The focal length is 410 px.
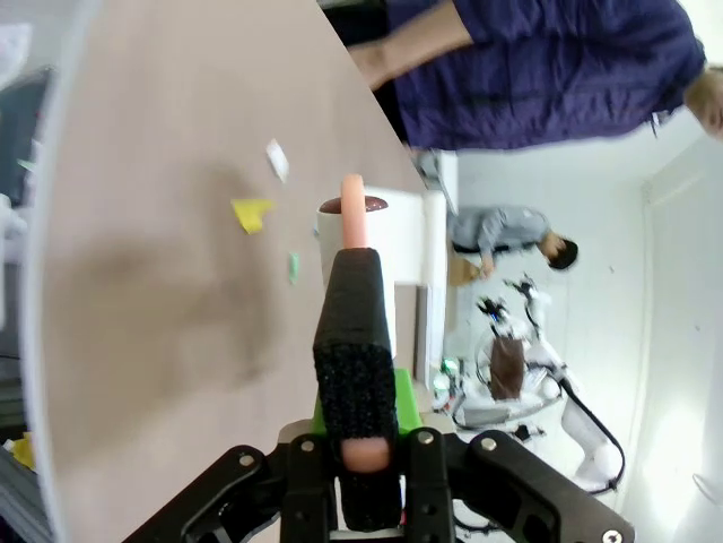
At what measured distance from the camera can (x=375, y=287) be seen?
0.125 m

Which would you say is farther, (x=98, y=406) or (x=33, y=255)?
(x=98, y=406)

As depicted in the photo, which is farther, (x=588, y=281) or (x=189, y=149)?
(x=588, y=281)

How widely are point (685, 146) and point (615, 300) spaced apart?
68.72 inches

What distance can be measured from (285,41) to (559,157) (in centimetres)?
430.1

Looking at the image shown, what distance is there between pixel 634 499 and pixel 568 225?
2902 millimetres

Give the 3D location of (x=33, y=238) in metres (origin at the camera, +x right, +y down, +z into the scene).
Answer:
(-0.118, -0.019, 0.108)

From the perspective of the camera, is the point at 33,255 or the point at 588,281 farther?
the point at 588,281

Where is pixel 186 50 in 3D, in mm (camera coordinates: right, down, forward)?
(-95, -126, 172)

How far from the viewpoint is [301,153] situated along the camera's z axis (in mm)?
313

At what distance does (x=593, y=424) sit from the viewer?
1061mm

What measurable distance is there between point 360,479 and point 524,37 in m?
0.677

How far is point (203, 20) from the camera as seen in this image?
0.180 m

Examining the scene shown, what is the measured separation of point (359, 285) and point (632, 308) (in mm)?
4416

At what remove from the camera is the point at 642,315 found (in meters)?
3.551

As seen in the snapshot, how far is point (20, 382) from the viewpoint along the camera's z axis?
10.3cm

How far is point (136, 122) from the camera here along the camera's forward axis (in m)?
0.150

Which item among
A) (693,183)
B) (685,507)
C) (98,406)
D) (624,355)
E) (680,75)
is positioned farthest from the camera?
(624,355)

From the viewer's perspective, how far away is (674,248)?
288.5 cm

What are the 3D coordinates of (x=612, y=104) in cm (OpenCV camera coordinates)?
(43.5, -33.6, 58.7)

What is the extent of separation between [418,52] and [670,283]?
3.578 meters

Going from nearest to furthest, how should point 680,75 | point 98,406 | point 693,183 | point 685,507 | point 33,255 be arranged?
point 33,255
point 98,406
point 680,75
point 685,507
point 693,183

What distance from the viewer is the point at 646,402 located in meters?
3.244
